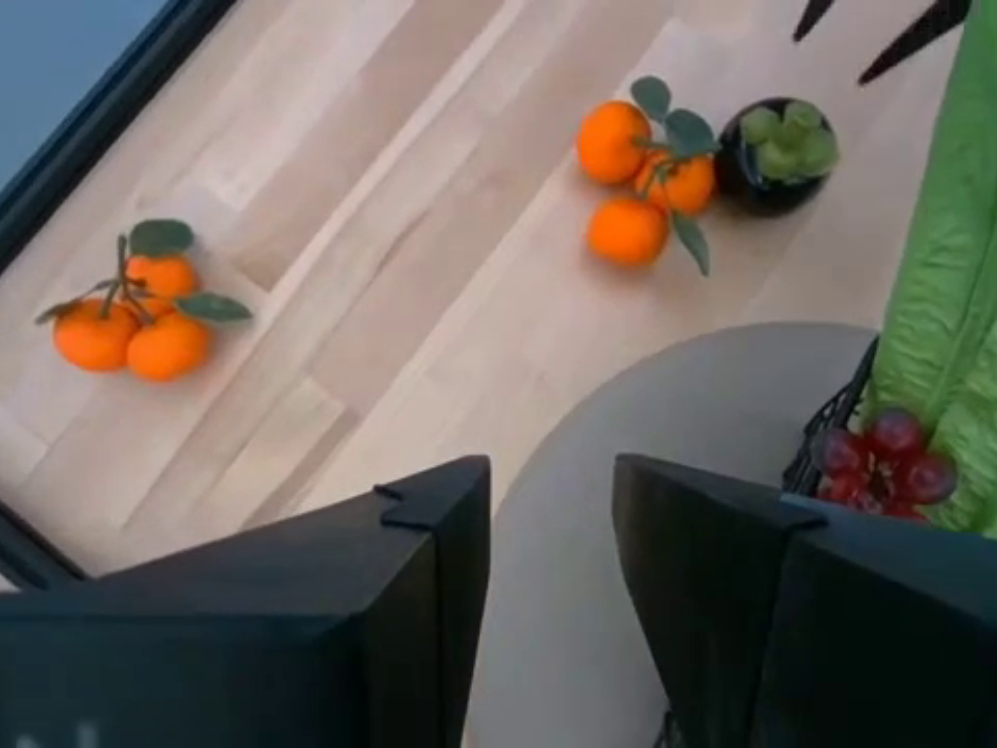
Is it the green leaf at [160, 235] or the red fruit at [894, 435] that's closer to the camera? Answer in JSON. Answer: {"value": "red fruit"}
